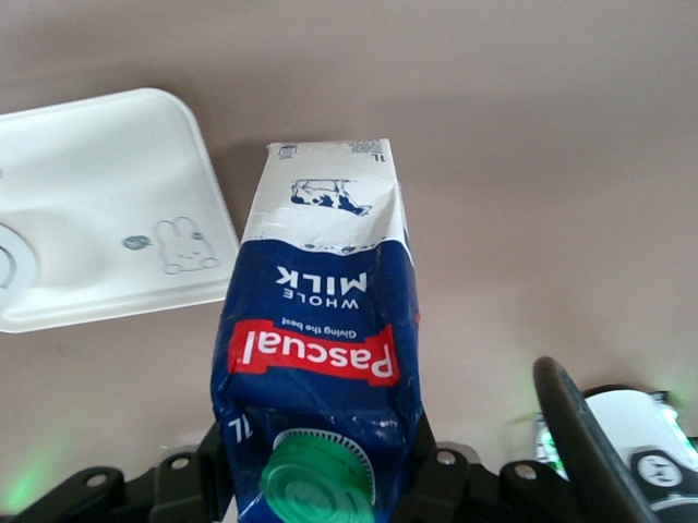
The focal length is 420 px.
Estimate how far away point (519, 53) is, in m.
0.352
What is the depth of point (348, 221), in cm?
19.6
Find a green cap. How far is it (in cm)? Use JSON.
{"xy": [316, 482], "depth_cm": 12.2}
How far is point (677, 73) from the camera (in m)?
0.365
